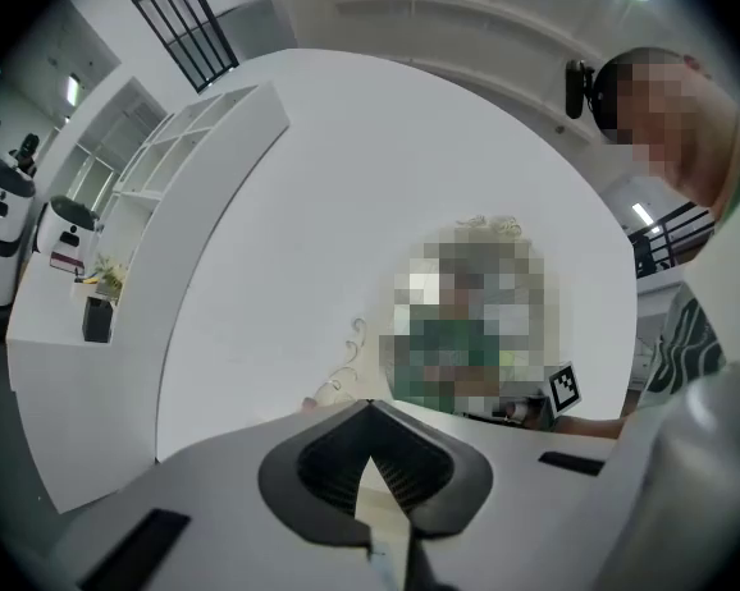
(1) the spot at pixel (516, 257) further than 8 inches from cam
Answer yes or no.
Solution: yes
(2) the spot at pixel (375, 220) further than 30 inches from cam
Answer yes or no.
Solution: no
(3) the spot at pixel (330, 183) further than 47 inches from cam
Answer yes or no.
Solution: no
